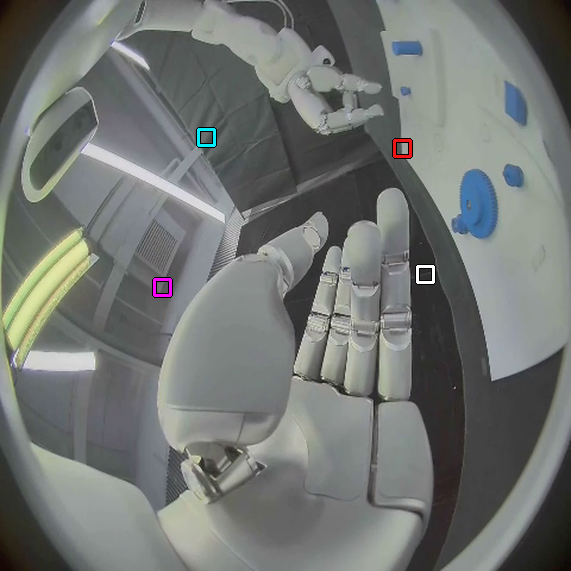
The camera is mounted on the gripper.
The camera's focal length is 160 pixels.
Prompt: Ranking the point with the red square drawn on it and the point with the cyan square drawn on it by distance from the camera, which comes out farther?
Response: the point with the cyan square drawn on it

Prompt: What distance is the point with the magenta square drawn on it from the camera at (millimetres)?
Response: 1483 millimetres

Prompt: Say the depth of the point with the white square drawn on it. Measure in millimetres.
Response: 586 millimetres

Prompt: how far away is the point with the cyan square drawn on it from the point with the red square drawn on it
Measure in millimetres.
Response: 1124 millimetres

